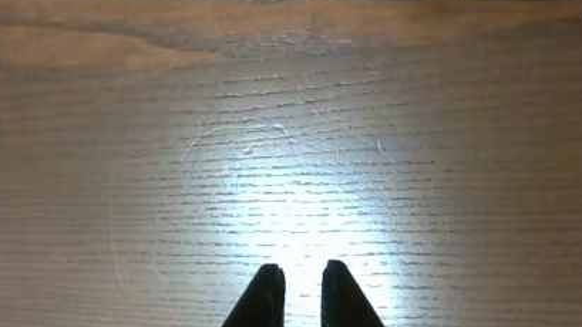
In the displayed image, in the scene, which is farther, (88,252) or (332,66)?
(88,252)

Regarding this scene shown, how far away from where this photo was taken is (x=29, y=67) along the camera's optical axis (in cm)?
19.5

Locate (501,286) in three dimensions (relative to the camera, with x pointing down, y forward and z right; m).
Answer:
(0.051, 0.194, 0.088)

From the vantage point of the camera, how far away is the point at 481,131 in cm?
17.1

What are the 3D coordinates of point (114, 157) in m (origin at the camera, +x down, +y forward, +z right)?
(-0.003, 0.204, -0.077)

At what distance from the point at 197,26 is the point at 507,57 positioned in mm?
115

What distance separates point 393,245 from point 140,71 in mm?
127

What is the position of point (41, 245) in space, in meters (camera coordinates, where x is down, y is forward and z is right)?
(0.040, 0.230, -0.121)

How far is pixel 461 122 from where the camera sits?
0.171 m

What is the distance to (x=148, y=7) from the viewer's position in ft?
0.578

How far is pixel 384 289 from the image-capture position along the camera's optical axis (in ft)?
0.669

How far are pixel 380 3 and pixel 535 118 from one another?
0.071 meters

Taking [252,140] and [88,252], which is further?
[88,252]

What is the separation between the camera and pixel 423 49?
164 millimetres

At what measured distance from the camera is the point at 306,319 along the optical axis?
217mm

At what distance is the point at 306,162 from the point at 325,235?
3.4cm

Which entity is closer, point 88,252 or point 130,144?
point 130,144

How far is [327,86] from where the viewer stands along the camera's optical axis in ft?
0.575

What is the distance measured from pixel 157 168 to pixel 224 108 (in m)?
0.042

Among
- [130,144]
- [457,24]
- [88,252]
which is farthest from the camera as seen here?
[88,252]

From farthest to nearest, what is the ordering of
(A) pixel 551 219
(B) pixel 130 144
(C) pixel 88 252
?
1. (C) pixel 88 252
2. (B) pixel 130 144
3. (A) pixel 551 219

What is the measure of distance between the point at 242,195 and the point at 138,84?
0.063 meters

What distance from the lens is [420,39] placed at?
0.534ft
